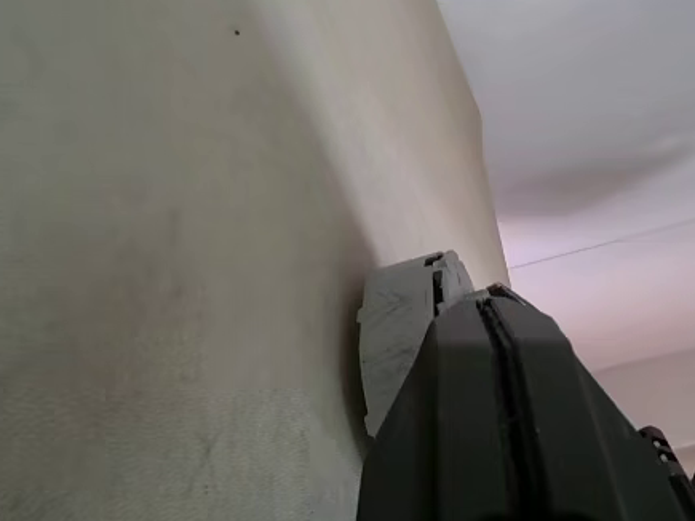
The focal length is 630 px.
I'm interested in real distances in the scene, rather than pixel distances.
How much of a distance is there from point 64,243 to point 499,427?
69mm

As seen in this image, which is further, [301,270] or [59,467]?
[301,270]

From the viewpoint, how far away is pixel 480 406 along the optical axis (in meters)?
0.066

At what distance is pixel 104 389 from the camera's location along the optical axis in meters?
0.095

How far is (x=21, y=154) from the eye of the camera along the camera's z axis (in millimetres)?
96

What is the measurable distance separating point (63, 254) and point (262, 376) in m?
0.050

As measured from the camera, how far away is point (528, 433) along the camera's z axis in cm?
6.2

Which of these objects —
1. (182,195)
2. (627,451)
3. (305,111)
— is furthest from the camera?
(305,111)

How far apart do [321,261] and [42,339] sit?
0.334 feet

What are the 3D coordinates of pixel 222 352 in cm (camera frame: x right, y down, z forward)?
(-2.3, 1.8, 12.4)

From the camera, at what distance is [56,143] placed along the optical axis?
10.3 centimetres

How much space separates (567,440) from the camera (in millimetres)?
61

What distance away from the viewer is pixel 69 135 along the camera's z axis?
10.5cm

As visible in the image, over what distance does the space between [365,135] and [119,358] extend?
0.181m

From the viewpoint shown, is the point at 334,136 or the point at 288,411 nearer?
the point at 288,411

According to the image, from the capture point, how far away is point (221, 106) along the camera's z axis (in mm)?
155

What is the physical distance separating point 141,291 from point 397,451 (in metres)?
0.060

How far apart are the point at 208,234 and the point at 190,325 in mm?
23

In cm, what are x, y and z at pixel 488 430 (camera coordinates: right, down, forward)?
(1.4, 1.7, 6.3)

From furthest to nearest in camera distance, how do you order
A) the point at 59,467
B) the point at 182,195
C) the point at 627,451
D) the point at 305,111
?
the point at 305,111 > the point at 182,195 > the point at 59,467 > the point at 627,451

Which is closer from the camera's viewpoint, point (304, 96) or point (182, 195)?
point (182, 195)

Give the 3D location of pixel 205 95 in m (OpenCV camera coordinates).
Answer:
(-0.032, -0.038, 0.150)

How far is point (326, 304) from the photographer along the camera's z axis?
17.9 cm
